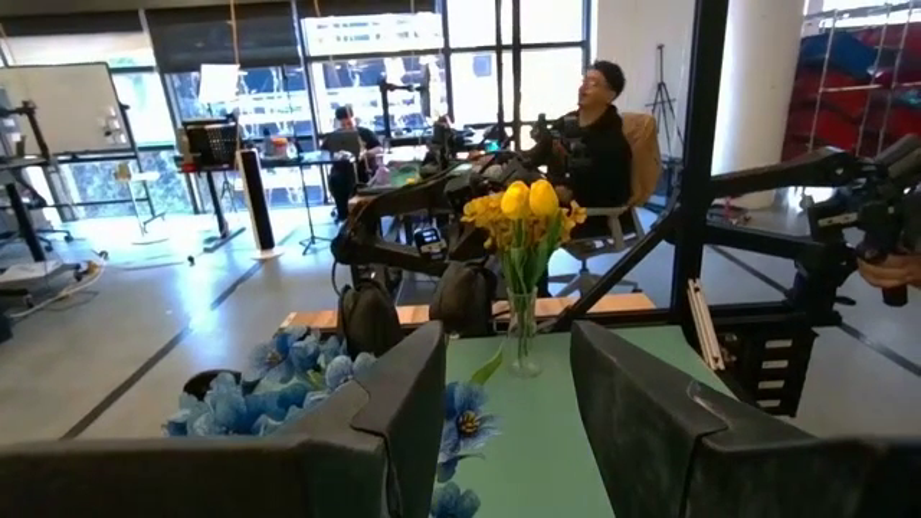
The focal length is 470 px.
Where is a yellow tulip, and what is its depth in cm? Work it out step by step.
Location: (544, 202)
Endpoints: (543, 180), (543, 216)
Span in pixels = 216 - 180 = 36 px
Real span: about 4.9 cm
Distance = focal length * real span / span in pixels = 470 * 4.9 / 36 = 64.0 cm
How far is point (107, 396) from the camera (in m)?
2.097
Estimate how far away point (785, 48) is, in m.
3.831
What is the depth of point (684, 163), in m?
0.715
